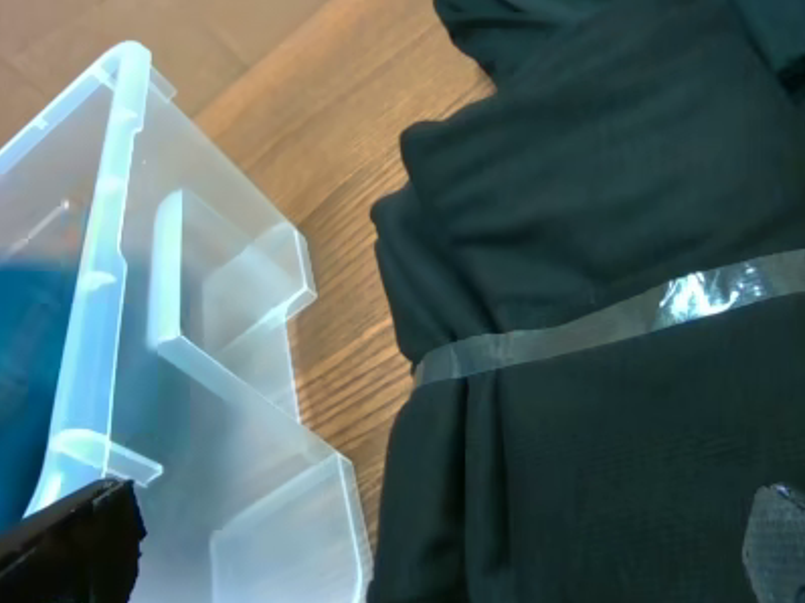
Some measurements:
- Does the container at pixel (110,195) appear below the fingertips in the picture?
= no
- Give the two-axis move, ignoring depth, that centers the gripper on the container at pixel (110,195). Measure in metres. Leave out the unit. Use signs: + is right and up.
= -0.114, 0.004
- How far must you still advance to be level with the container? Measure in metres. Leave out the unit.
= 0.141
